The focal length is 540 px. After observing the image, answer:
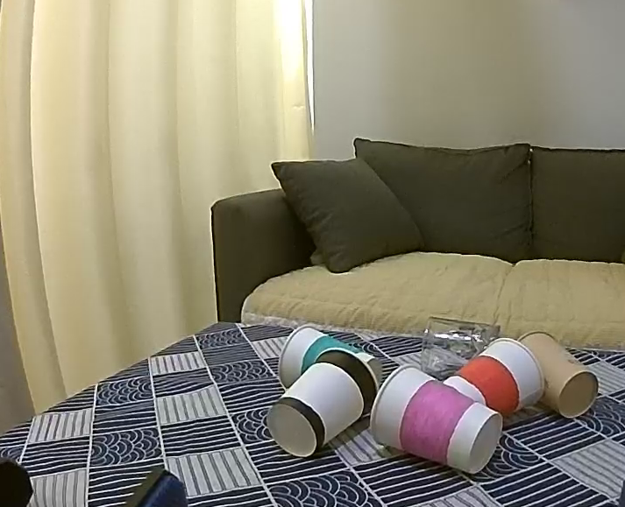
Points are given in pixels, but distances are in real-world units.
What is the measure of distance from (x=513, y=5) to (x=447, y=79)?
332mm

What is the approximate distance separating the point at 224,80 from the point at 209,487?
140.2 centimetres

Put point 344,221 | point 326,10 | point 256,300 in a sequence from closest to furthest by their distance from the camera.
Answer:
point 256,300 < point 344,221 < point 326,10

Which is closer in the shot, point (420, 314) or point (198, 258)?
point (420, 314)

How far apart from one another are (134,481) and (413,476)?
236 millimetres

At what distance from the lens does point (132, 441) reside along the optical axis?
1.596 ft

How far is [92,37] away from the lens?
1114 millimetres

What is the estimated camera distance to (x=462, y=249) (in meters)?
1.48

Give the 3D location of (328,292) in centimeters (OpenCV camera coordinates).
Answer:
(3.5, 8.5, 118.8)

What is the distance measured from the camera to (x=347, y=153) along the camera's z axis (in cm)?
182.2

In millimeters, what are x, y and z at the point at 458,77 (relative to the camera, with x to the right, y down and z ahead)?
(444, -575, 1618)

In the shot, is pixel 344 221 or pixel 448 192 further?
pixel 448 192

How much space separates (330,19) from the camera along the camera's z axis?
179.5cm

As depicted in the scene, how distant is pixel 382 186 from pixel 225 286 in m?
0.53

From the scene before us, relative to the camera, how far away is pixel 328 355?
1.651ft

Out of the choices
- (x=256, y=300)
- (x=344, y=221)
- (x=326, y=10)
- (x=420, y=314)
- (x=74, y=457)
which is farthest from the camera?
(x=326, y=10)

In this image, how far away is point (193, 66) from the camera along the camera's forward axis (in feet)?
4.75

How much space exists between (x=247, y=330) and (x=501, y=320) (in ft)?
1.64

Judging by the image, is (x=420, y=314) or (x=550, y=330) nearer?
(x=550, y=330)

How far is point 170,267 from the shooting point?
4.625 feet

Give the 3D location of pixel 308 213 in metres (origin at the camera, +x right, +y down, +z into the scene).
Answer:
(-0.010, -0.101, 1.347)

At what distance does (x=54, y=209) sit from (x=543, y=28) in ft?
4.76

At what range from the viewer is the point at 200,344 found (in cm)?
78.2
